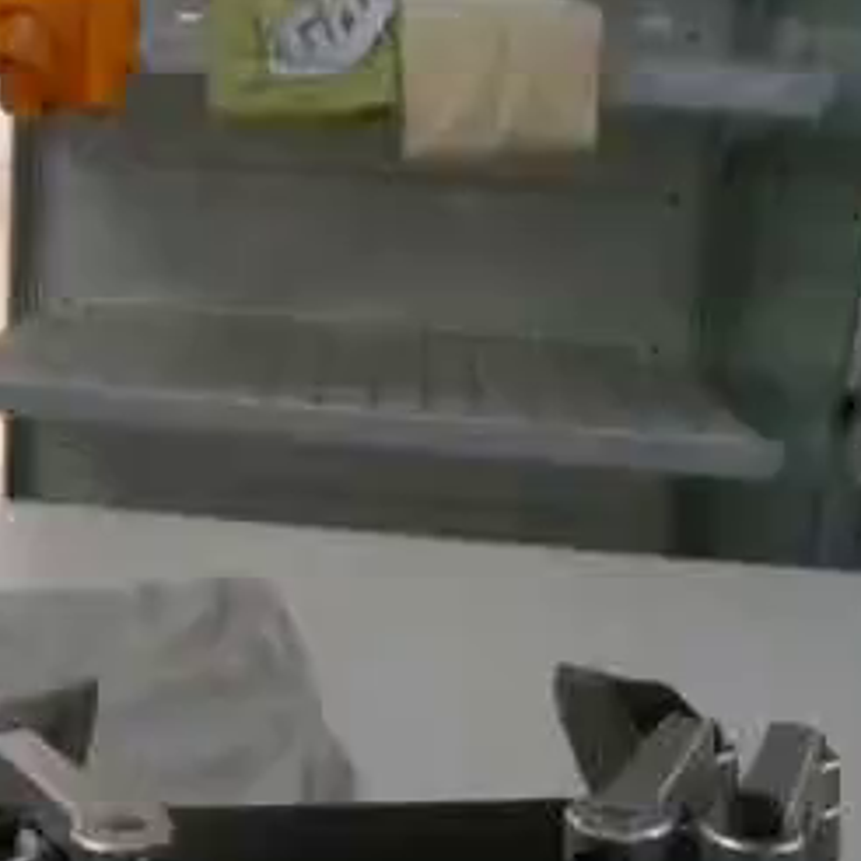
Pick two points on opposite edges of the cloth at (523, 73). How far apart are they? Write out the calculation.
True size ~ 18.5 cm
Endpoints: (404, 73), (596, 73)
Apparent size = 596 - 404 = 192 px
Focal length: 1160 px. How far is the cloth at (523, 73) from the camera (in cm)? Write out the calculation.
Distance from the camera = focal length * true size / apparent size = 1160 * 18.5 / 192 = 111.8 cm
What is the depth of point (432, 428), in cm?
121.4
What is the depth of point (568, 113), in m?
1.122
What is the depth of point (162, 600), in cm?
58.6
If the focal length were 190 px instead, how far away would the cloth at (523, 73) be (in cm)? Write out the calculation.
Distance from the camera = focal length * true size / apparent size = 190 * 18.5 / 192 = 18.3 cm
